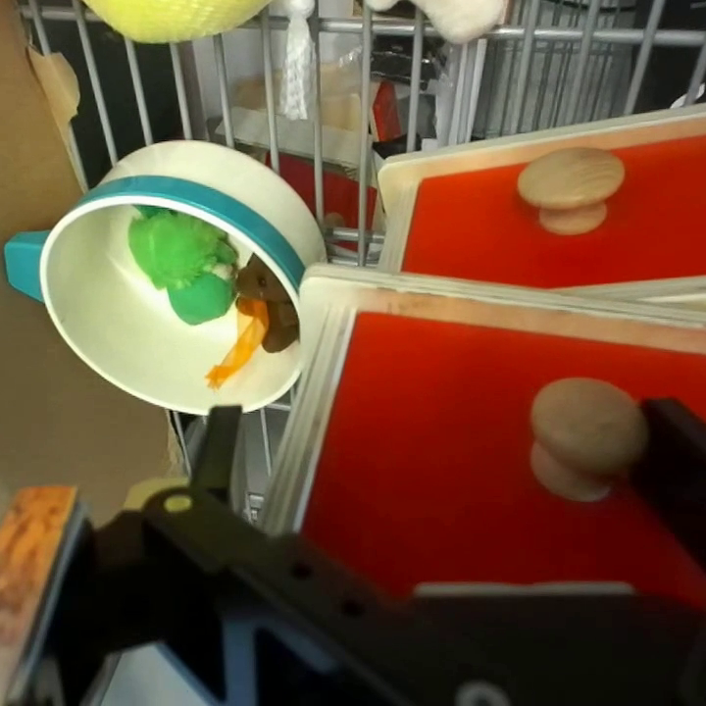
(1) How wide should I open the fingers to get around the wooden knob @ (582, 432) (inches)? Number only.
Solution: 0.9
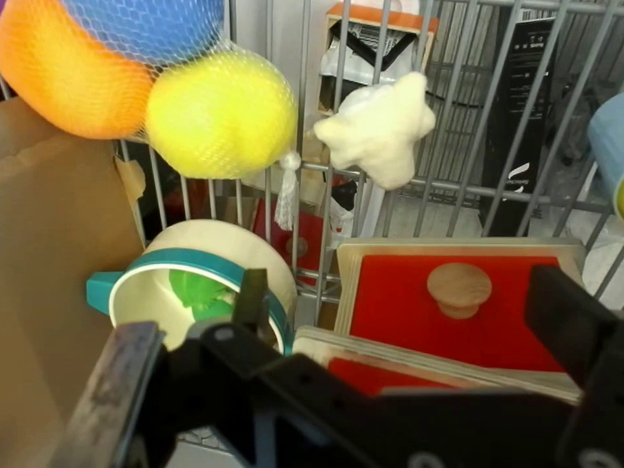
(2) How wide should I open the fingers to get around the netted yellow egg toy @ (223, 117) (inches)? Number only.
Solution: 3.1
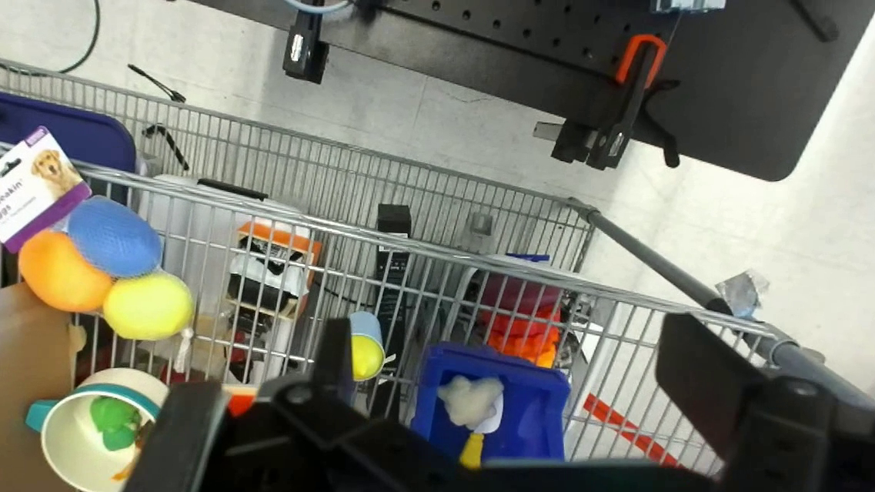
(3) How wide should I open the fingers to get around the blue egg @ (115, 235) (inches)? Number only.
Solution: 2.3
